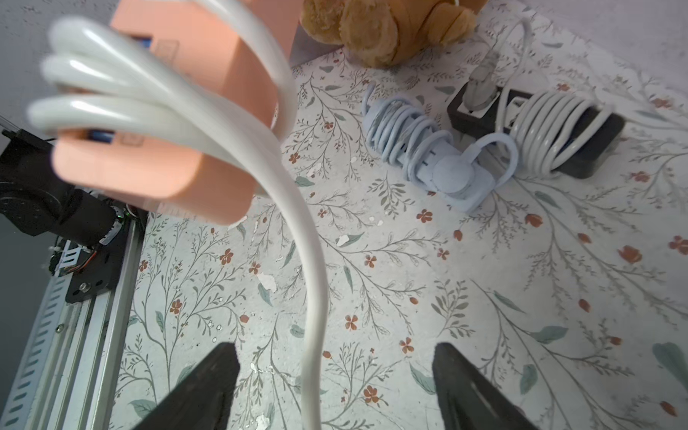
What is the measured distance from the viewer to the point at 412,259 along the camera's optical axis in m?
0.276

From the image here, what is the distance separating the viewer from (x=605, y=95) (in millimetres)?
328

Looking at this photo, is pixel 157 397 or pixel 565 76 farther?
pixel 565 76

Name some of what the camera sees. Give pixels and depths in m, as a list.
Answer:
- pale blue power strip (419,147): 0.274 m
- black power strip (558,136): 0.248 m

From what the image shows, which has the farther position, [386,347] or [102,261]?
[102,261]

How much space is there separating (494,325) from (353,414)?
143 mm

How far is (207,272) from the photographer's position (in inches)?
12.58

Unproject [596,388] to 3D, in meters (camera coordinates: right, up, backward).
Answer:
(0.189, -0.122, -0.200)

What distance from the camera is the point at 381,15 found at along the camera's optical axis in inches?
11.93

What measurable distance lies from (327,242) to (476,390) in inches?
9.51

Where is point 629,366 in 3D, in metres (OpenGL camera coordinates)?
(0.216, -0.107, -0.203)

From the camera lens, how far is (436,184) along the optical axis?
26.2 cm

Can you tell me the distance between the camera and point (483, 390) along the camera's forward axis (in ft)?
0.237

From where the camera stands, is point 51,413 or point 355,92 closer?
point 51,413

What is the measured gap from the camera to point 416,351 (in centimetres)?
23.4

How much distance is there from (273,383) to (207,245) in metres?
0.190

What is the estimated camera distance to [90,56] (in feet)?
0.189

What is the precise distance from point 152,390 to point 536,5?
30.08 inches
